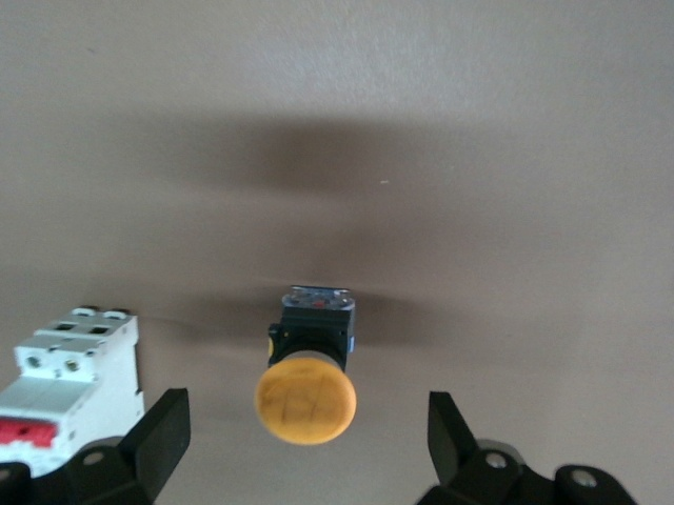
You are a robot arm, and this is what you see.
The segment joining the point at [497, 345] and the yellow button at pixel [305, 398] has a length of 13.0 cm.
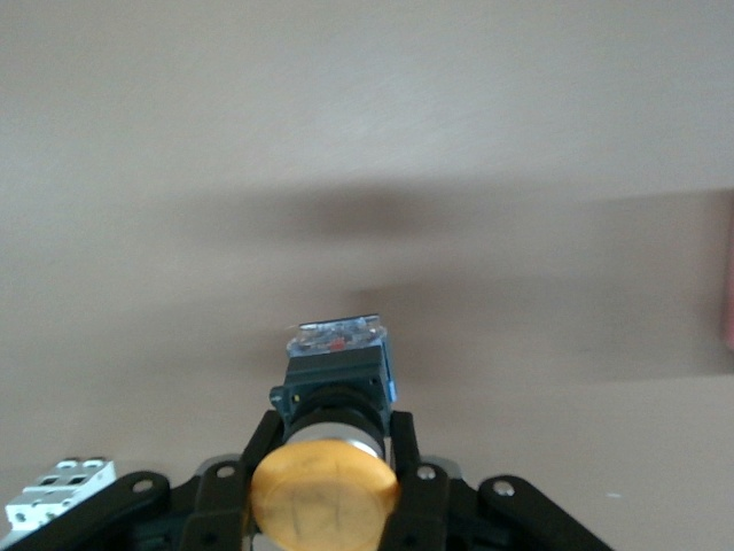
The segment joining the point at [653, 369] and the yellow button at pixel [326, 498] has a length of 24.4 cm.
